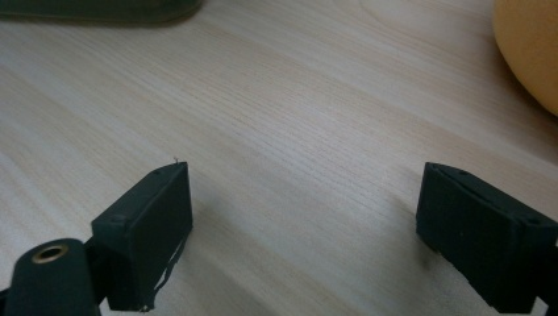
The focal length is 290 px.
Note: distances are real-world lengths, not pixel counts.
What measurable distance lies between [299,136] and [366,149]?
2.9cm

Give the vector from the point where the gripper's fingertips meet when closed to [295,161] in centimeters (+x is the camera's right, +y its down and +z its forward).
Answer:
(-0.2, -0.5, 0.5)

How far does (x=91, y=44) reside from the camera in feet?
0.50

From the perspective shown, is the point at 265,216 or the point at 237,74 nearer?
the point at 265,216

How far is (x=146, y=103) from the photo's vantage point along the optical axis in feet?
0.44

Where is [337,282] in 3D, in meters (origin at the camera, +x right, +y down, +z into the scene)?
(0.020, 0.042, 0.097)

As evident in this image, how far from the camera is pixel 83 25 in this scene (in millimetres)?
159

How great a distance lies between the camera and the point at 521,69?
0.12m

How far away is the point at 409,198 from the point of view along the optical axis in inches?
4.32

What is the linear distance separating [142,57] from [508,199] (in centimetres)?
16.0

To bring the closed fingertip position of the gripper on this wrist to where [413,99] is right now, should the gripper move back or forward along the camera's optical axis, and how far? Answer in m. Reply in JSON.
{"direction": "forward", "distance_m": 0.019}

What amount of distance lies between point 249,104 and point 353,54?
2.38 inches

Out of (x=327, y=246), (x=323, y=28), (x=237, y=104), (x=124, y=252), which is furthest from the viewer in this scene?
(x=323, y=28)

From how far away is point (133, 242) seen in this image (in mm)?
59

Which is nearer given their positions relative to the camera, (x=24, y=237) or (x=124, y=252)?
(x=124, y=252)

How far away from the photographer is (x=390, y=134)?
123 millimetres

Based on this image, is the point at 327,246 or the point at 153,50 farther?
the point at 153,50

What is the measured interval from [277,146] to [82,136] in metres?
0.09

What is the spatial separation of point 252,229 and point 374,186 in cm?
5.0

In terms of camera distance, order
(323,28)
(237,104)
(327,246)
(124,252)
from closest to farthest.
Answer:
1. (124,252)
2. (327,246)
3. (237,104)
4. (323,28)

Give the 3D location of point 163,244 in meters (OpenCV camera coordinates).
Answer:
(-0.029, 0.022, 0.072)

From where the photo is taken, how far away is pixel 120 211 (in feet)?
0.20

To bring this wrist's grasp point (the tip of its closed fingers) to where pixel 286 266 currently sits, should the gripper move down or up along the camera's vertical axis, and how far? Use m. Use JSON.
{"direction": "down", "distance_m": 0.031}

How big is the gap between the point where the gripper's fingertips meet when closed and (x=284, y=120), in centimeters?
2.8

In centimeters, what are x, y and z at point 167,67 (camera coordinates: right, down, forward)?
(-5.6, -4.5, 14.3)

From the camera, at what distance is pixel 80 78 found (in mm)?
141
